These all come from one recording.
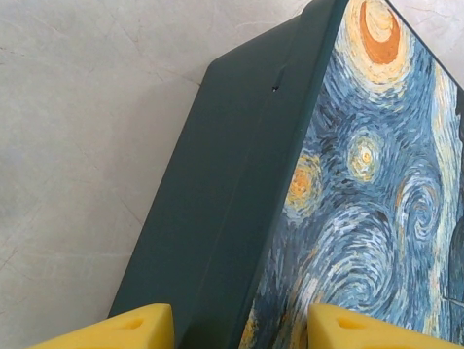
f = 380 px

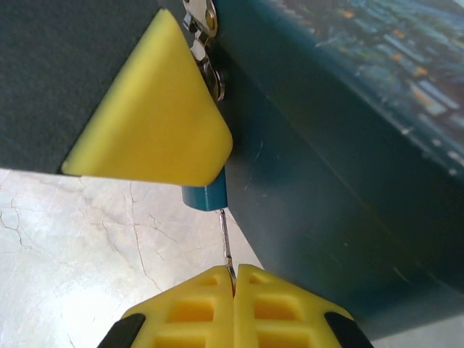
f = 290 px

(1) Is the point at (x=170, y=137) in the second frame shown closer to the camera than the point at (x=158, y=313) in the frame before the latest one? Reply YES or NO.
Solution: YES
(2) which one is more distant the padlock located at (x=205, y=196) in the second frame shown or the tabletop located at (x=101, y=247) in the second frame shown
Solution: tabletop
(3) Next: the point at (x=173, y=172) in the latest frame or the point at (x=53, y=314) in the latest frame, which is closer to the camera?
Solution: point at (x=173, y=172) in the latest frame
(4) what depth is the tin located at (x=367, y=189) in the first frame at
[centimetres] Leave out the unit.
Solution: 10.6
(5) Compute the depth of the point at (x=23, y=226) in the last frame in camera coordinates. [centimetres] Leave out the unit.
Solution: 18.2
